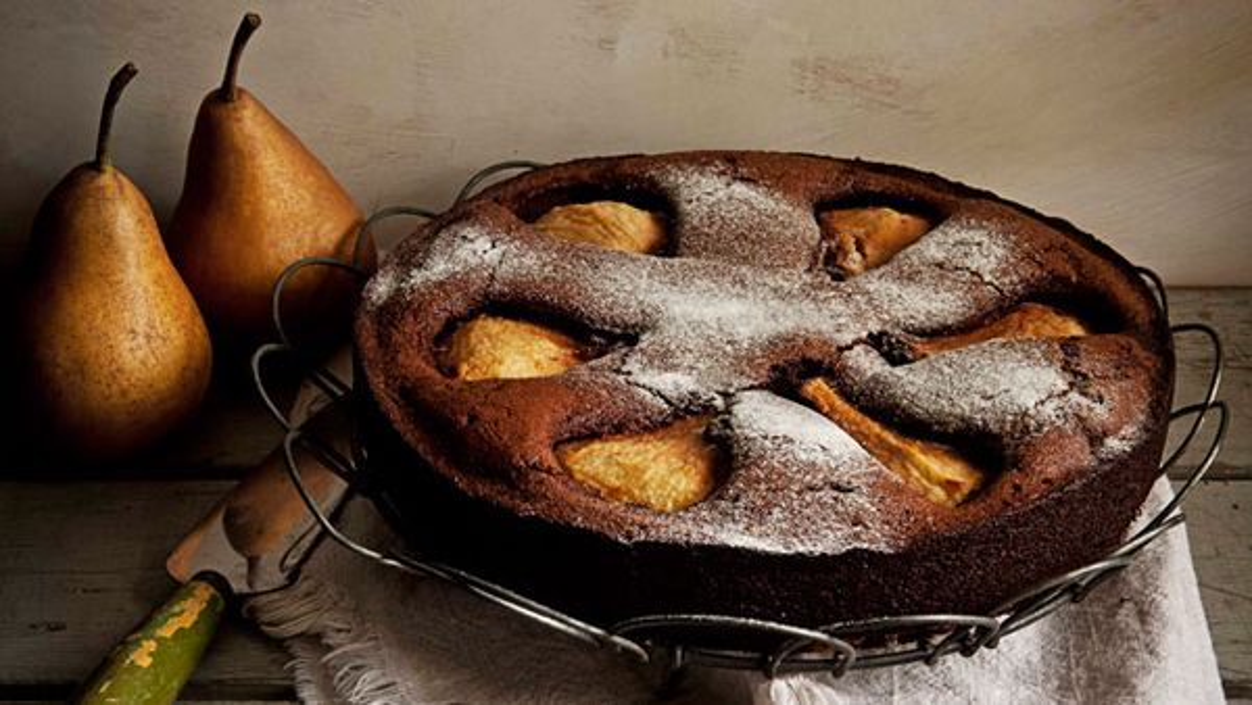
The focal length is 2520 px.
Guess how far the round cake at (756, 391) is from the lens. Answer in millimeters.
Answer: approximately 756 mm
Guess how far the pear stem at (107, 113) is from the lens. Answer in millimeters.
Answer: approximately 804 mm
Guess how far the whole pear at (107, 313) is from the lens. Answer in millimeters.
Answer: approximately 829 mm
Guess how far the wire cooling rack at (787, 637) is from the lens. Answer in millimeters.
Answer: approximately 702 mm
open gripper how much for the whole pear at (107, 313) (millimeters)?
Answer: approximately 59 mm
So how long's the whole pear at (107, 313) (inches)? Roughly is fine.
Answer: approximately 5 in
